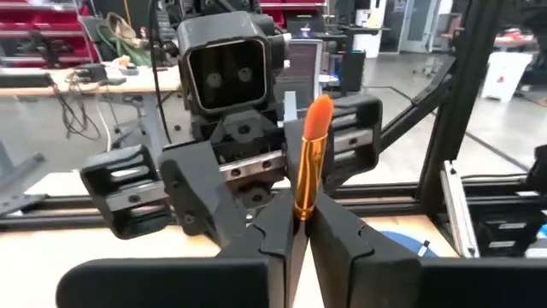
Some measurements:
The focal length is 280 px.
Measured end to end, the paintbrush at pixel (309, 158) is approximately 40 mm.
